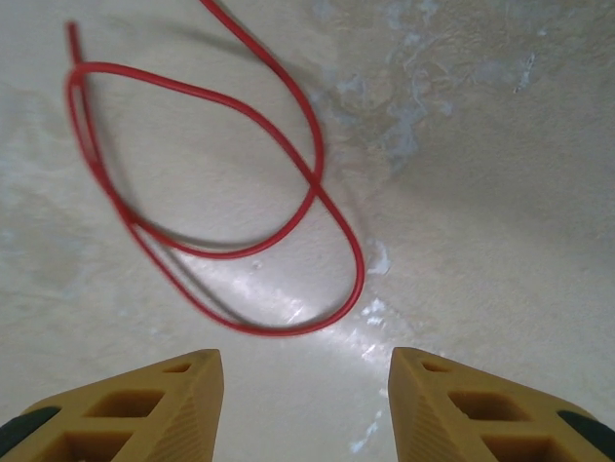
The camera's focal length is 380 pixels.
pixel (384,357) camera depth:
156 mm
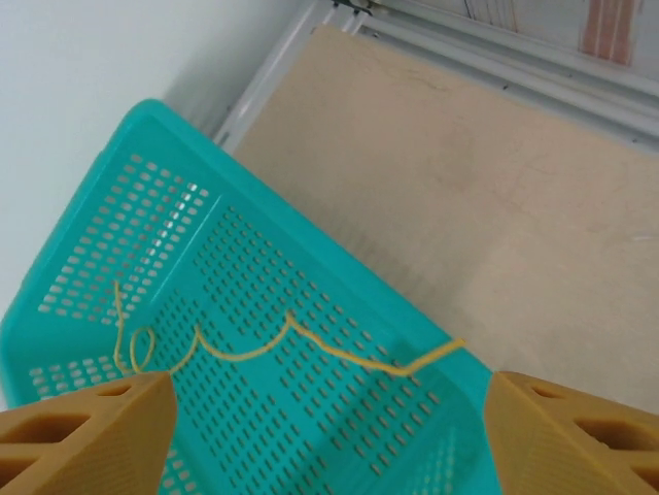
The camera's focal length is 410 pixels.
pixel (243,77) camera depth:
482 mm
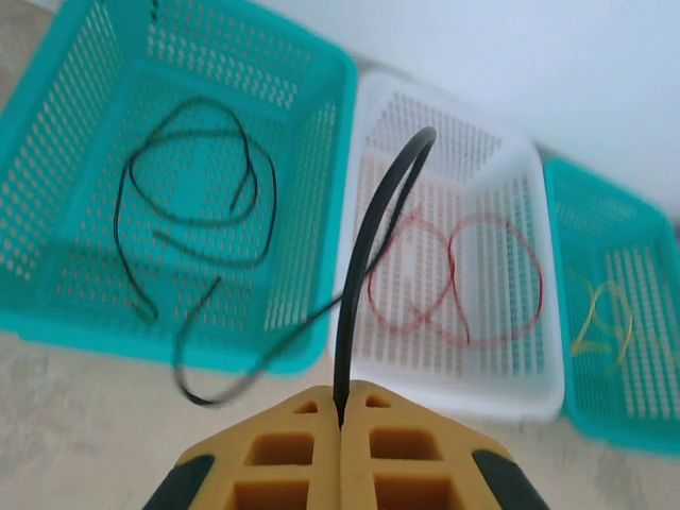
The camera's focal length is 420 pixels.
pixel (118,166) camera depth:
408 mm
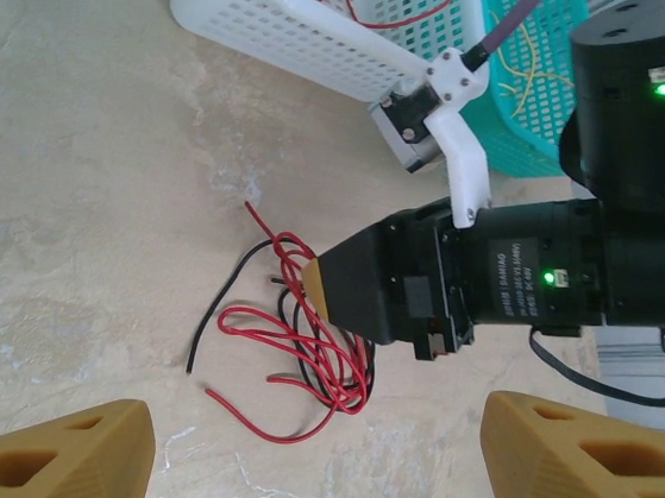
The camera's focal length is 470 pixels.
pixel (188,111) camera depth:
310 mm
